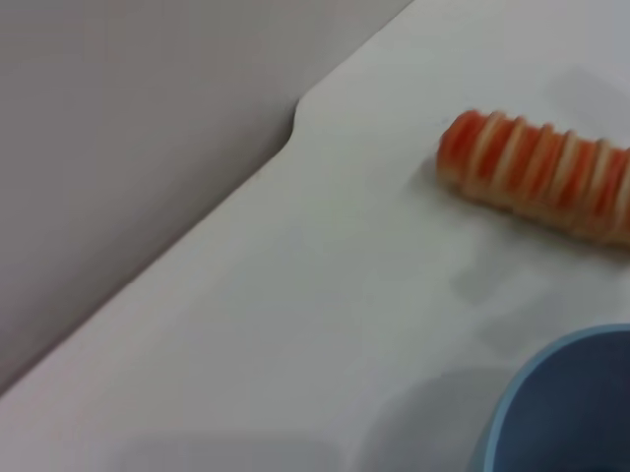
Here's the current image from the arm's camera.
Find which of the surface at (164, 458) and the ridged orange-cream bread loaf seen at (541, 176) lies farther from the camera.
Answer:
the ridged orange-cream bread loaf seen at (541, 176)
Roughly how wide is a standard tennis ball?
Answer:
A standard tennis ball is about 6.7 centimetres in diameter.
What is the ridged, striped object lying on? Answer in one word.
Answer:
Surface
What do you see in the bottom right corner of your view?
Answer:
It is a blue container with a round rim, like a cup or bowl, only partly in view.
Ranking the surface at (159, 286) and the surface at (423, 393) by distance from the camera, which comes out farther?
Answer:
the surface at (159, 286)
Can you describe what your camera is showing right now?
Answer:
I see a pale, mostly empty surface with a grey wall-like area along the upper left. A ridged orange and cream object lies near the right edge, and part of a round blue container shows in the lower right corner. The picture is a little blurry.
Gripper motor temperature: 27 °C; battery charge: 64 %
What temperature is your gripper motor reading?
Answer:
27 °C
